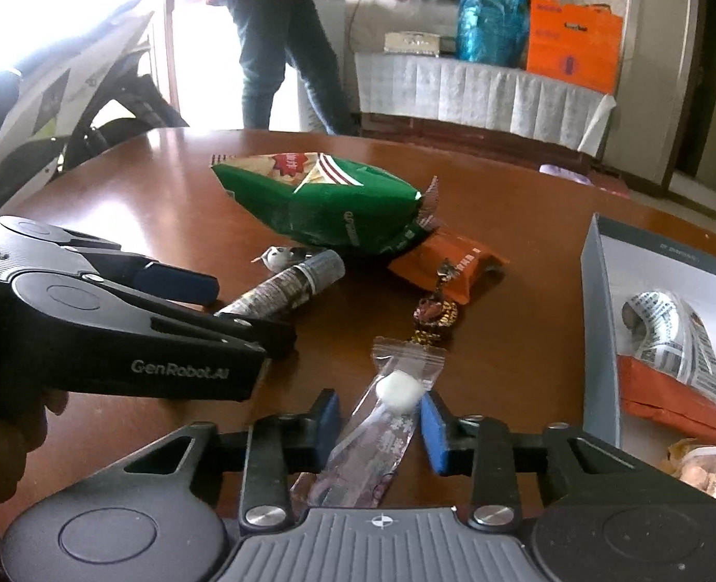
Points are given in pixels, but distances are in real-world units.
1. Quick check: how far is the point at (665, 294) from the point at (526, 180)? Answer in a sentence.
A straight line from the point at (665, 294) to the point at (526, 180) would be 26.2cm long.
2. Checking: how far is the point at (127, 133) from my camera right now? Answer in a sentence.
The camera sees the point at (127, 133) at a depth of 104.6cm.
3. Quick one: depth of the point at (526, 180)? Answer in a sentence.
The range from the camera to the point at (526, 180) is 39.5cm.
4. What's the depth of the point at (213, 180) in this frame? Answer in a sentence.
The estimated depth of the point at (213, 180) from the camera is 40.3cm.
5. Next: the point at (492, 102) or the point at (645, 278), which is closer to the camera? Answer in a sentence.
Measured from the camera, the closer of the point at (492, 102) and the point at (645, 278) is the point at (645, 278).
